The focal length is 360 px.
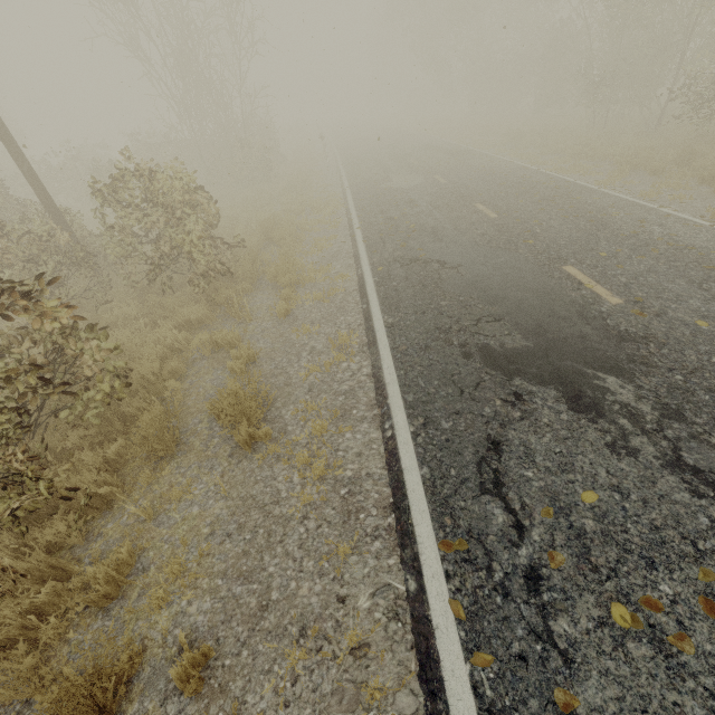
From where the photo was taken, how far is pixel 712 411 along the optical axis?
145 inches

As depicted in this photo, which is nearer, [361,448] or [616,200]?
[361,448]

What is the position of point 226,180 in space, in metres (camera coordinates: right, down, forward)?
(-7.56, -10.20, 20.59)

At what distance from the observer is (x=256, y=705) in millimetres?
2586

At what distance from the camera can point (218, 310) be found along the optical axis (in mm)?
7930

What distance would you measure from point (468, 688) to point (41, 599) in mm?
3710

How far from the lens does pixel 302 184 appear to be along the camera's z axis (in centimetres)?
1753

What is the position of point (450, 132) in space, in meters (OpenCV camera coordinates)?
(7.18, -17.33, 27.52)

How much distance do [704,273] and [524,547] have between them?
5.96 metres

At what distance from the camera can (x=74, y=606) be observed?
10.8 ft

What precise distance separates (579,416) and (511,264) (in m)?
4.11

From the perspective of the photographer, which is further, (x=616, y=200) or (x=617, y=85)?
(x=617, y=85)

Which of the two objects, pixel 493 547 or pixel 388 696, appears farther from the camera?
pixel 493 547

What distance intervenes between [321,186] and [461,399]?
16.5 meters

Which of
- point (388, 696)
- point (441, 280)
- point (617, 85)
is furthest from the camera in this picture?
point (617, 85)

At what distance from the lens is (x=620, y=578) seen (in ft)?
8.80

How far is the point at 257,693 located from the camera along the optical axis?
8.66 ft

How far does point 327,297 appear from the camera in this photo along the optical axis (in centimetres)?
775

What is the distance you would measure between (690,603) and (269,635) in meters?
3.12

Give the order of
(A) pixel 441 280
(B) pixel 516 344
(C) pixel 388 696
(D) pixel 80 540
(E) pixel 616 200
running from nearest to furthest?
1. (C) pixel 388 696
2. (D) pixel 80 540
3. (B) pixel 516 344
4. (A) pixel 441 280
5. (E) pixel 616 200

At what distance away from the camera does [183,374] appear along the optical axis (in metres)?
6.27
